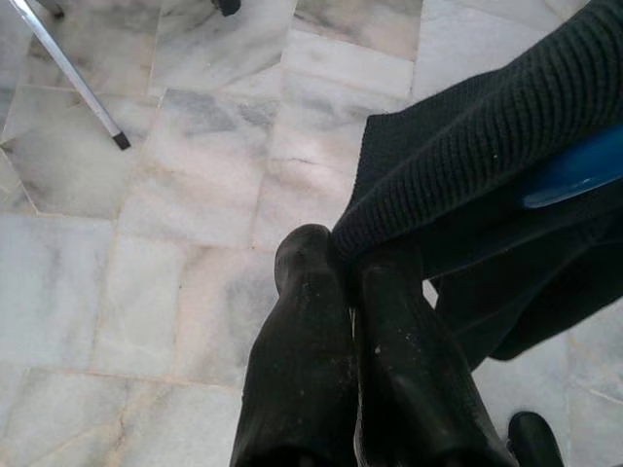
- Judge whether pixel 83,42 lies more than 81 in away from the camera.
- No.
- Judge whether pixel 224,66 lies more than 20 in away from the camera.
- Yes.
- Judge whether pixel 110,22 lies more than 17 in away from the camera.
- Yes.
